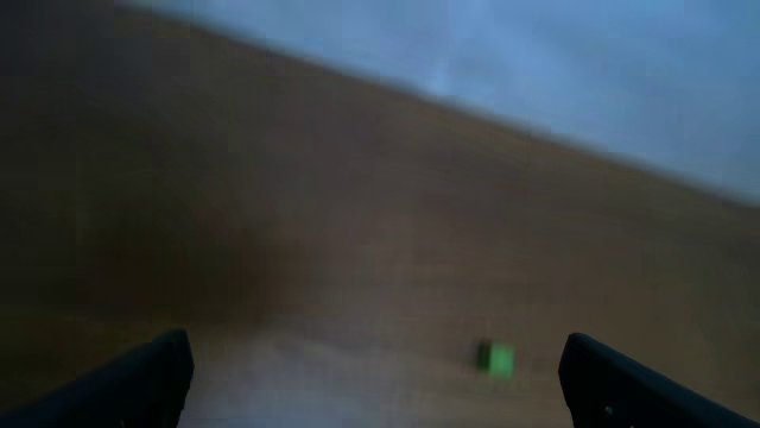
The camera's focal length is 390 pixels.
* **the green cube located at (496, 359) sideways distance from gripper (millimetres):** right by 122
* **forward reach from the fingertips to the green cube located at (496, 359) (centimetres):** 24.2
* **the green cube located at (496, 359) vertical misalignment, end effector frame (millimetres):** down by 255
